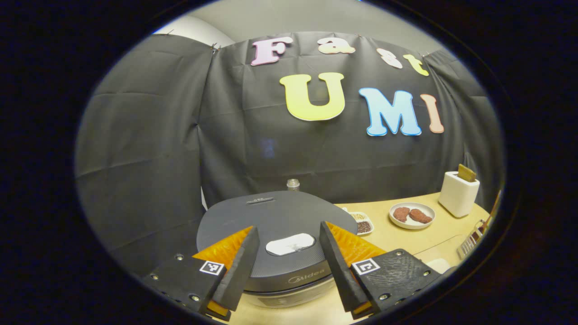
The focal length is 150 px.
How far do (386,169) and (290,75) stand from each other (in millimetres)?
812

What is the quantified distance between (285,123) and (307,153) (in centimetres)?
20.7

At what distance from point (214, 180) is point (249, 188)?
0.25 m

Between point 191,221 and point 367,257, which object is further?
point 191,221

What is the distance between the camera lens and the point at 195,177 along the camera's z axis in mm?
726

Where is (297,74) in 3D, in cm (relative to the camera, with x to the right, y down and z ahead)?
(4.7, -58.7, 67.9)

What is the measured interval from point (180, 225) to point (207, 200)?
0.30 meters

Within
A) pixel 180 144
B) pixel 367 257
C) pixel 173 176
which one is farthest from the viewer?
pixel 180 144

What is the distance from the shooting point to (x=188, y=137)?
2.259 feet

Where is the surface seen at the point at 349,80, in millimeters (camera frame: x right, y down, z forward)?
(343, -548, 638)

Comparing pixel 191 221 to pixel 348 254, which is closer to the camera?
pixel 348 254

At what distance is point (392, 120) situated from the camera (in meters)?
0.62

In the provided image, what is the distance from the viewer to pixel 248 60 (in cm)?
71.6

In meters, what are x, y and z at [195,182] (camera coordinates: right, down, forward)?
(-0.555, 0.119, 0.721)

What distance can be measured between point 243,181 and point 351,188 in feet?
1.97

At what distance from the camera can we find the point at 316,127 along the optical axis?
27.28 inches

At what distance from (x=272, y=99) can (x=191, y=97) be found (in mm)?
555

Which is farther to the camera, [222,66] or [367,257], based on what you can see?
[222,66]

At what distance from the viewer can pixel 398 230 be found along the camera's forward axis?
32.9cm

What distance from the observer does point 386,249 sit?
264 millimetres

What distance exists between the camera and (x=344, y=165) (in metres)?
0.70

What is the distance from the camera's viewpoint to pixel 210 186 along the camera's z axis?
2.684 feet

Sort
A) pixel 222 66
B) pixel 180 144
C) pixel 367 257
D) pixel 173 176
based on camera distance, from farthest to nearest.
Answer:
1. pixel 222 66
2. pixel 180 144
3. pixel 173 176
4. pixel 367 257
